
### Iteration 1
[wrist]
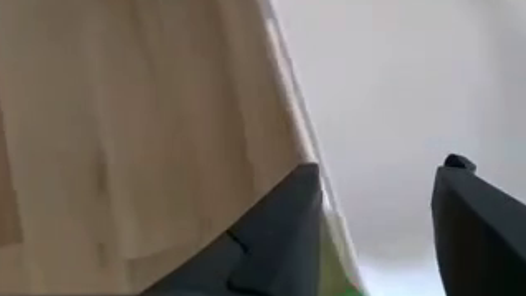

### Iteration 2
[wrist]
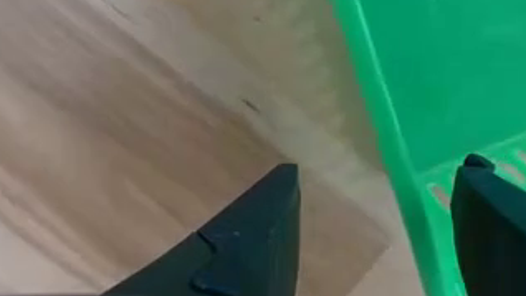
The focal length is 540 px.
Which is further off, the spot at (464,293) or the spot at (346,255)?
the spot at (346,255)
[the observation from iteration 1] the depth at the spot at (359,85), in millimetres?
267 mm
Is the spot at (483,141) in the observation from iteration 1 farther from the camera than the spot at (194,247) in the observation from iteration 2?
yes
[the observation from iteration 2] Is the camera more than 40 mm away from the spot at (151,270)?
yes
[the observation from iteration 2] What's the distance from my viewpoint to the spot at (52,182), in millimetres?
160 mm
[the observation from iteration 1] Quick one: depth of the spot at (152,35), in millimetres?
281 mm
